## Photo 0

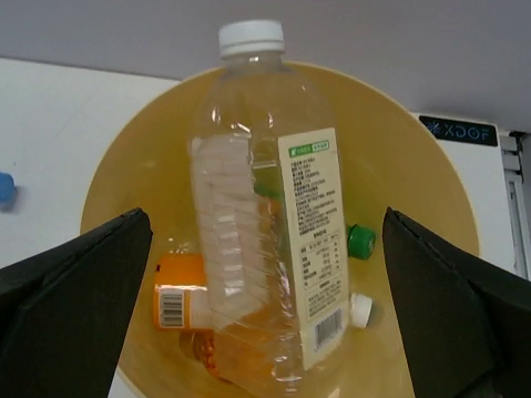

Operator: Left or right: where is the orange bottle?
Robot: Left.
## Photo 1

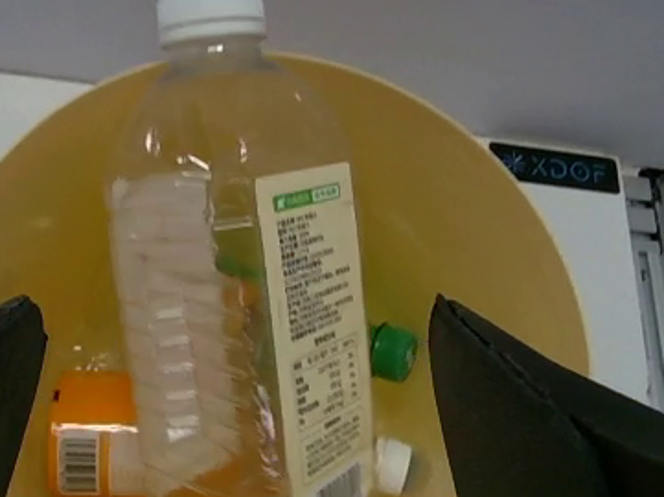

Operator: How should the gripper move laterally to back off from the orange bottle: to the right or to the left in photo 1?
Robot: Right.
